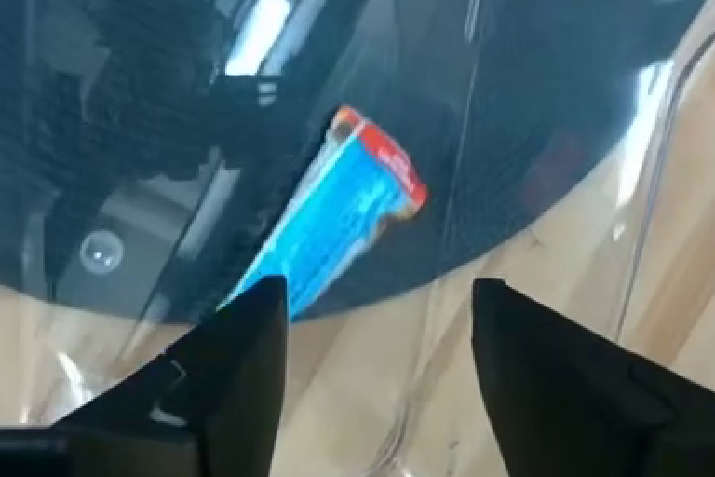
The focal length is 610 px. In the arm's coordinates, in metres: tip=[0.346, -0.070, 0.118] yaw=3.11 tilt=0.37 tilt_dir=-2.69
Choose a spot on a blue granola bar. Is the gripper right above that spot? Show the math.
Blue granola bar: at (349, 211)
Where the gripper would land: (255, 200)
Offset right in the picture ~ 0.023 m
Offset up in the picture ~ 0.001 m
Picture right, in the arm's axes = (cos(yaw), sin(yaw)) = (cos(3.11), sin(3.11)) = (-1.000, 0.032)
Picture up, in the arm's axes = (-sin(yaw), cos(yaw)) = (-0.032, -1.000)
Move = offset right * picture right + offset up * picture up = 0.023 * (-1.000, 0.032) + 0.001 * (-0.032, -1.000) = (-0.023, 0.000) m
Goal = tip + move = (0.346, -0.070) + (-0.023, 0.000) = (0.323, -0.070) m
Distance to move = sqrt((-0.023)**2 + 0.000**2) = 0.023 m
Lined up (within 0.02 m)? 0.023 >= 0.02, so no
